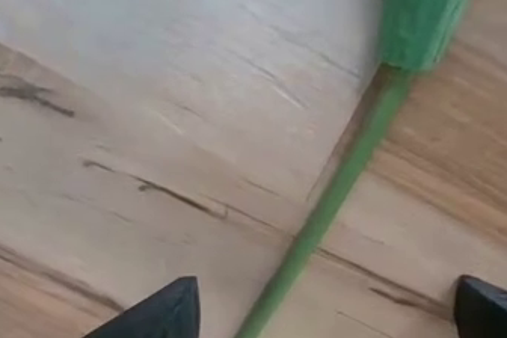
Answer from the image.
the green stem at [296, 266] offset from gripper (L/R) ... 0.009m to the left
gripper-frame up/down to the green stem at [296, 266] ... 0.005m up
